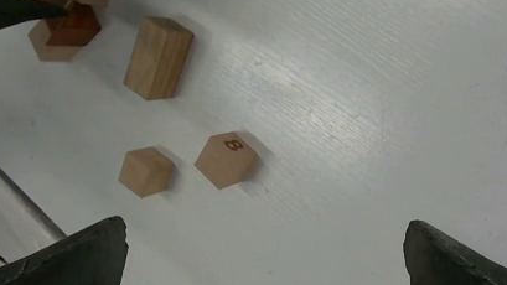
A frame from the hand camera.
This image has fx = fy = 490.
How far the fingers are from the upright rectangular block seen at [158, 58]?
26.2 cm
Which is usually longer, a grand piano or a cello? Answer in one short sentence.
A grand piano is usually longer than a cello.
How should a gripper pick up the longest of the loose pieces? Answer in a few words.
Grip it across its narrow sides.
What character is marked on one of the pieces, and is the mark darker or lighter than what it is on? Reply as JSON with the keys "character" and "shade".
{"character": "8", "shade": "darker"}
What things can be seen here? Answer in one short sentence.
There are several wooden blocks on a pale surface, with dark gripper fingers at the bottom edge and a dark object at the top left.
